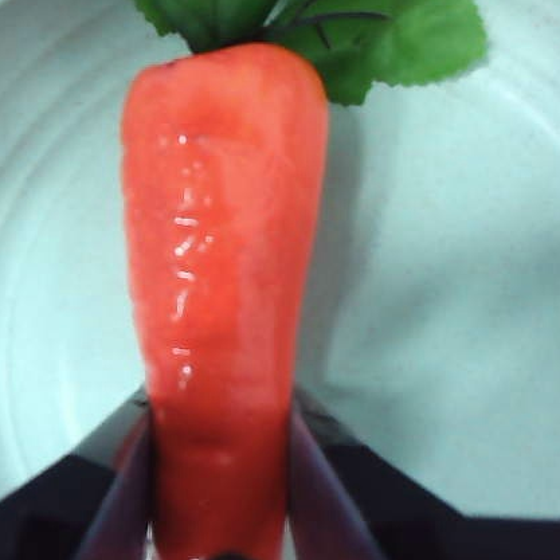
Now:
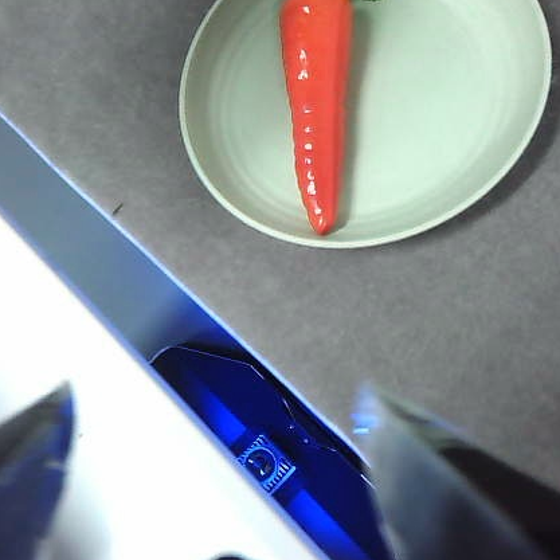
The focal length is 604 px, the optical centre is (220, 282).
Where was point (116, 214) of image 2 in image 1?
out of view
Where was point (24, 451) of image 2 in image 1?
on the gripper
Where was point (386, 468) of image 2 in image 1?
on the gripper
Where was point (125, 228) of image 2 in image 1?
out of view
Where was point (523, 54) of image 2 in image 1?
out of view
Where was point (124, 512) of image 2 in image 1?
out of view
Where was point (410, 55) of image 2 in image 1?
[445, 268]
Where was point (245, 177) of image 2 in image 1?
hidden
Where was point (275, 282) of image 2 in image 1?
out of view
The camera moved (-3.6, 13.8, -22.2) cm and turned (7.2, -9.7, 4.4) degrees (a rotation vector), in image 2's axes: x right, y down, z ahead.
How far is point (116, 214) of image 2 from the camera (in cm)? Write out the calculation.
Match in image 1: out of view, so can't triangulate
Depth by eye ~ 37.9 cm
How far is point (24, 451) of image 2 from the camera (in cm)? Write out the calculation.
Match in image 1: it moves with the camera, so can't triangulate
Depth by eye ~ 9.8 cm
